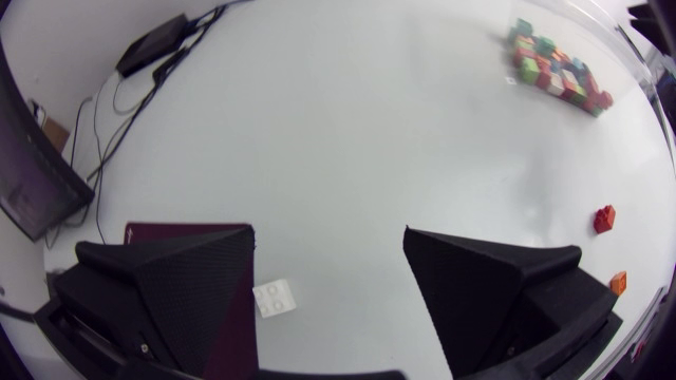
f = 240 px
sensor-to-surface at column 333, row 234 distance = 23.4 cm
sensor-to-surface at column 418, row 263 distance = 9.1 cm
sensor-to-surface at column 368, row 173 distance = 25.3 cm
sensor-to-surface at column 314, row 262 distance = 22.6 cm
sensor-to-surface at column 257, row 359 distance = 18.9 cm
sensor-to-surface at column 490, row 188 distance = 22.3 cm
